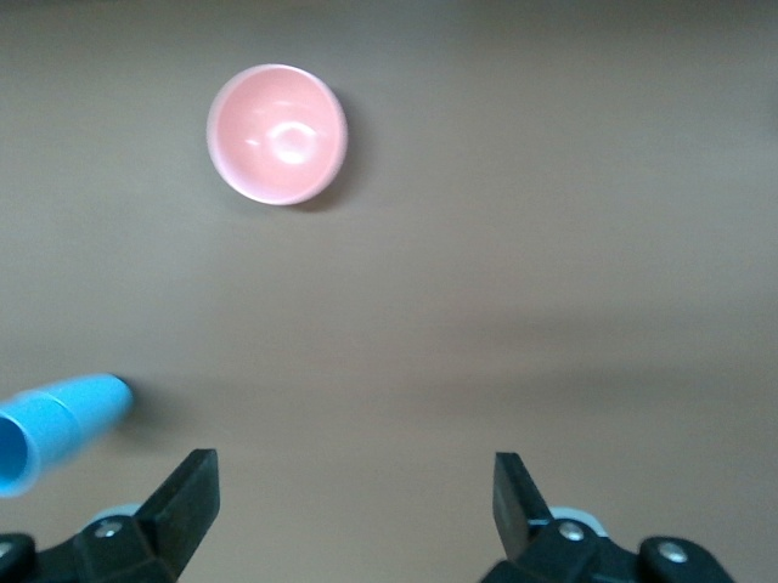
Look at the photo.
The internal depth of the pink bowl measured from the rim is 4 cm.
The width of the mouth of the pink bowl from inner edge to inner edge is 13 cm.
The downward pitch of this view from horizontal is 82 degrees.
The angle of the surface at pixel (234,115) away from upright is 35 degrees.
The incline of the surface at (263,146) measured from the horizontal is 18 degrees.
